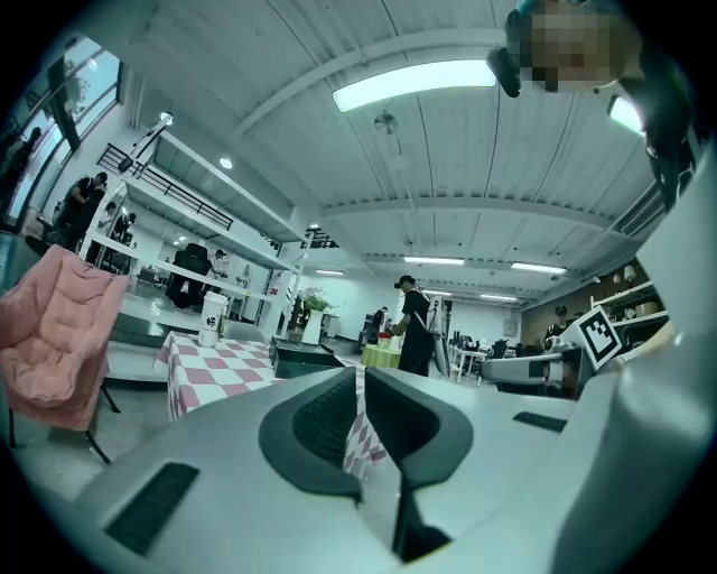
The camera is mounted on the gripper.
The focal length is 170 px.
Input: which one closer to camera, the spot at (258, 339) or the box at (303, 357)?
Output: The box at (303, 357)
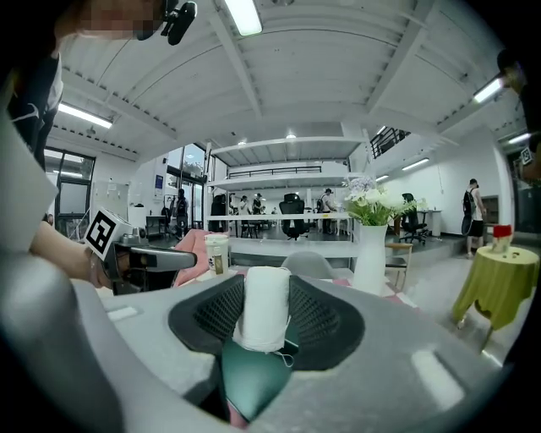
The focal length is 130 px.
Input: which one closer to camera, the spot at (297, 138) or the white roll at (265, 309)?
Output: The white roll at (265, 309)
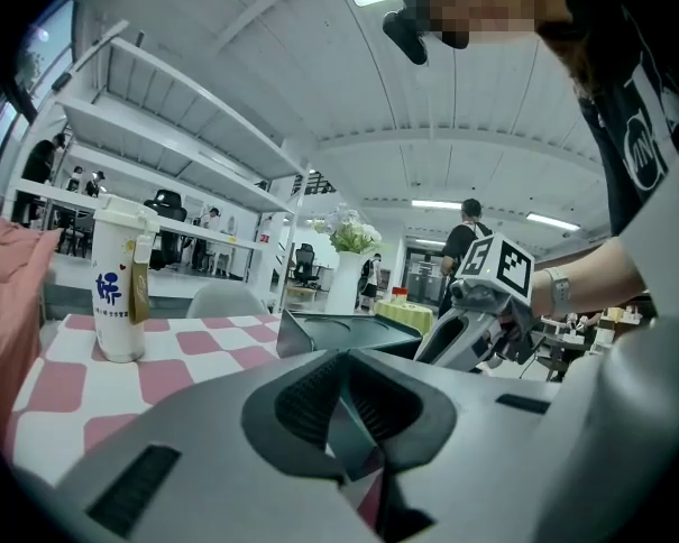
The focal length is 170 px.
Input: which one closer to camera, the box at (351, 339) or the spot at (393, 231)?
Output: The box at (351, 339)
